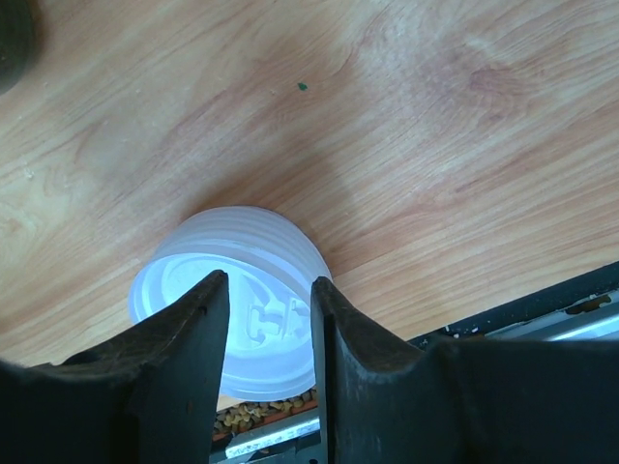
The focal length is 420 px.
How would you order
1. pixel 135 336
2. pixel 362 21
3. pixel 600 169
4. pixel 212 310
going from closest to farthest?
1. pixel 135 336
2. pixel 212 310
3. pixel 362 21
4. pixel 600 169

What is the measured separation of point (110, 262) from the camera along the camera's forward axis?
22.8 centimetres

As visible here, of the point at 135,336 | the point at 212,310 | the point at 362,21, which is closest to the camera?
the point at 135,336

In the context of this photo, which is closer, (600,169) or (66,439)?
(66,439)

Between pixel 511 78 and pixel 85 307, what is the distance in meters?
0.255

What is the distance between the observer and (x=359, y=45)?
17.4 centimetres

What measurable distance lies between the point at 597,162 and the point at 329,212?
12.2cm

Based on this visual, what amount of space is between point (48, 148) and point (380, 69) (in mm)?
164

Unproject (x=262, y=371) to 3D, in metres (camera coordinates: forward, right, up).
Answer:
(0.201, -0.023, -0.068)

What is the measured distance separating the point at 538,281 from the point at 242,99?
17.6cm

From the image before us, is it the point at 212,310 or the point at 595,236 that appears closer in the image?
the point at 212,310

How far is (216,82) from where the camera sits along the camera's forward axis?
0.182 m

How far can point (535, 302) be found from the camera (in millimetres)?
246

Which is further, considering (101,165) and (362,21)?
(101,165)

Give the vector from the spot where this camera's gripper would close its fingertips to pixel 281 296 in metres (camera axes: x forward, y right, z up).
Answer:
(0.026, 0.003, -0.010)

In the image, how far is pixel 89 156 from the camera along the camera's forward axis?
0.655ft

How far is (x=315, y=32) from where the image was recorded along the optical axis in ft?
0.564

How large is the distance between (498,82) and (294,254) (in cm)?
11.2

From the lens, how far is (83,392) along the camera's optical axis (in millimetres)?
45

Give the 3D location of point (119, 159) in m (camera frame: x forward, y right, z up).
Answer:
(0.200, -0.095, 0.036)

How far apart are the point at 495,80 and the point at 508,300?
0.115 meters

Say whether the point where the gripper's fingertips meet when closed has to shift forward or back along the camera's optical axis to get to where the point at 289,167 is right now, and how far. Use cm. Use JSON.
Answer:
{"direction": "forward", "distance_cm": 5.0}

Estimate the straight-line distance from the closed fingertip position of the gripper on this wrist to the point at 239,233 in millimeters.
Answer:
31

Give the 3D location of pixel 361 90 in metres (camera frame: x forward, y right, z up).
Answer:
(0.181, 0.022, 0.062)

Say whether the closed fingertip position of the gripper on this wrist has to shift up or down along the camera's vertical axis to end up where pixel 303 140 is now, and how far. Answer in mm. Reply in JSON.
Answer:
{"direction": "up", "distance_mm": 59}

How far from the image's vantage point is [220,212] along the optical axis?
0.187m

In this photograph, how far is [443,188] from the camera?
200mm
